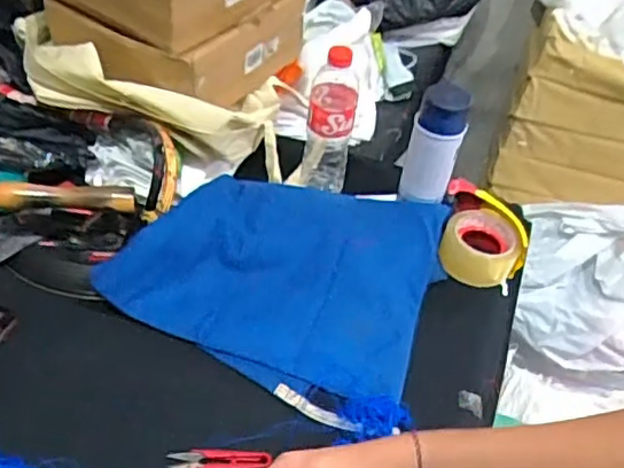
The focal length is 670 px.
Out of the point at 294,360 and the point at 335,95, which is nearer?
the point at 294,360

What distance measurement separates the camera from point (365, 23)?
120.0 centimetres

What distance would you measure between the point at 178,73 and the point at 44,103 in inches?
7.52

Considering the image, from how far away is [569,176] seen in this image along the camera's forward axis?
1.527m

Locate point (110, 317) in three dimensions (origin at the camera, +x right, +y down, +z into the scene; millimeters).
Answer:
(-240, 99, 774)

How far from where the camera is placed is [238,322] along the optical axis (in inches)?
30.23

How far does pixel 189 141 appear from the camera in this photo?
34.69 inches

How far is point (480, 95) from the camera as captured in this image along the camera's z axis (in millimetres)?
1685

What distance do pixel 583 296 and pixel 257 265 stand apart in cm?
85.7

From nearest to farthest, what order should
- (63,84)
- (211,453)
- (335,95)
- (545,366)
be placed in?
(211,453), (63,84), (335,95), (545,366)

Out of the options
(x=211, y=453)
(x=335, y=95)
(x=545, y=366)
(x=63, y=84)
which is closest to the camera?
(x=211, y=453)

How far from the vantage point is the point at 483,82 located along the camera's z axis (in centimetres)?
166.4

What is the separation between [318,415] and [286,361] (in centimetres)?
7.5

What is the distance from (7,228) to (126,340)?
22.9cm

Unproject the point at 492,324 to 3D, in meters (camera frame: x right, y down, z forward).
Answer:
(0.237, 0.122, 0.893)

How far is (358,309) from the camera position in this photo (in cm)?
81.3

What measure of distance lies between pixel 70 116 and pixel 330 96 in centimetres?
34.8

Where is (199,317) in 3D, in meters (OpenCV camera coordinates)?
(-0.133, 0.099, 0.769)

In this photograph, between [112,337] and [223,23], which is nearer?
[112,337]

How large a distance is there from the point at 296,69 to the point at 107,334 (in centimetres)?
60.7

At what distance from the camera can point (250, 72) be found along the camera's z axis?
952 millimetres

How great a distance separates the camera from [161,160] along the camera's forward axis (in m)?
0.812

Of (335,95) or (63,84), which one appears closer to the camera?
(63,84)
